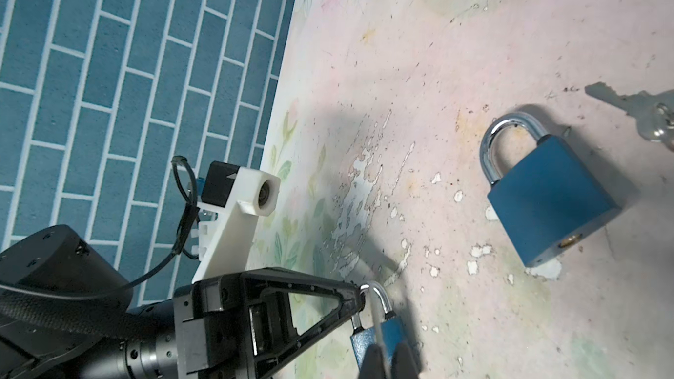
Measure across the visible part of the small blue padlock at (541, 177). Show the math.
Actual size ≈ 4.3 cm
Edges: (494, 209), (576, 155)
Size in the image = √((576 - 494)² + (209 - 155)²) = 98 px
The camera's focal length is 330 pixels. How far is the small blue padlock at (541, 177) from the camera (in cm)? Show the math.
Distance from the camera = focal length · actual size / size in the image = 330 · 4.3 / 98 = 14.5 cm
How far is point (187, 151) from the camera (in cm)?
55.8
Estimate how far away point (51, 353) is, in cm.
17.8
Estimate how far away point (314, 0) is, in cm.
49.0
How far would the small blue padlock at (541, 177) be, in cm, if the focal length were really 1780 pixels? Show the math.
Distance from the camera = focal length · actual size / size in the image = 1780 · 4.3 / 98 = 78.1 cm
